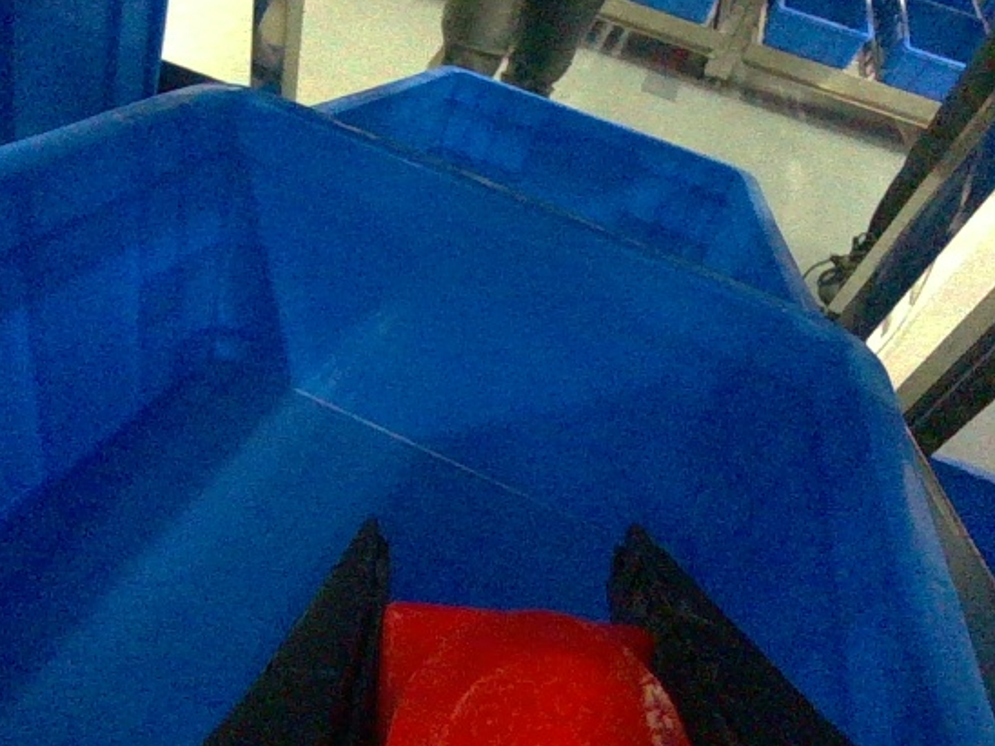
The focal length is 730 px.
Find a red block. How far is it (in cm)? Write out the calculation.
Location: (522, 710)
Edge pixels: (380, 700), (670, 700)
Apparent span = 670 − 380 = 290 px
Physical span ≈ 2.7 cm
Distance = focal length × physical span / apparent span = 730 × 2.7 / 290 = 6.8 cm
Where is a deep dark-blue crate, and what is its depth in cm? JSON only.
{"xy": [113, 382], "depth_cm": 35.3}
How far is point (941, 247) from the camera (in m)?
0.678
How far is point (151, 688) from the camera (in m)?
0.287
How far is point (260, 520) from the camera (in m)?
0.363
